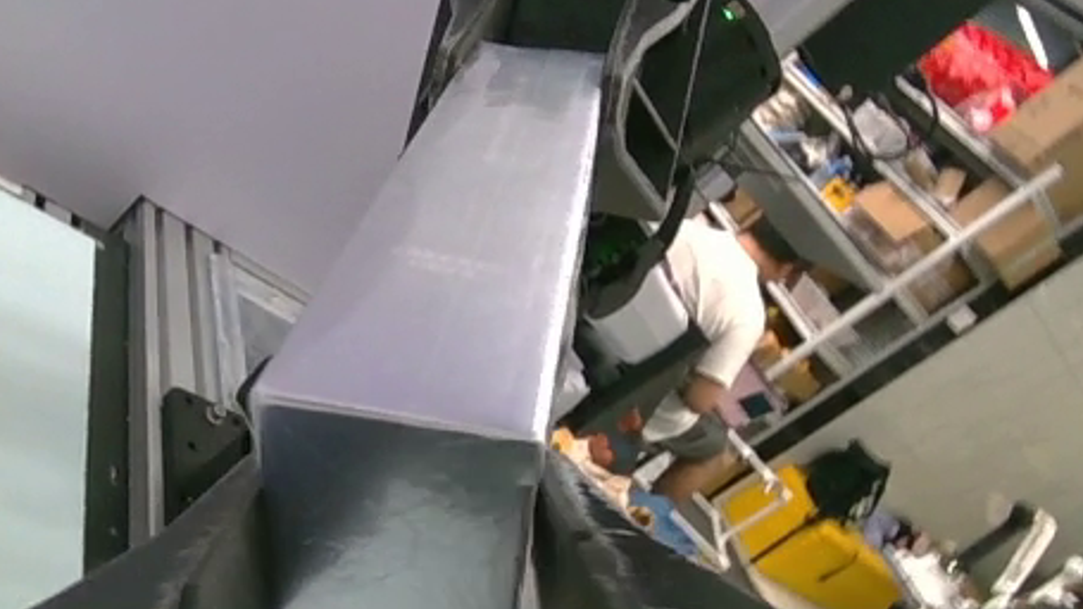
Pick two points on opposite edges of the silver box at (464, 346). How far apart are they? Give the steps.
Real span ≈ 3.6 cm
Opposite edges: (302, 319), (560, 363)
Span in the image = √((560 - 302)² + (363 - 319)²) = 262 px
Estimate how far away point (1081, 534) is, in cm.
427.7
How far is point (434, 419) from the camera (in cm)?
11.3
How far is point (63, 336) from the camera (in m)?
0.59
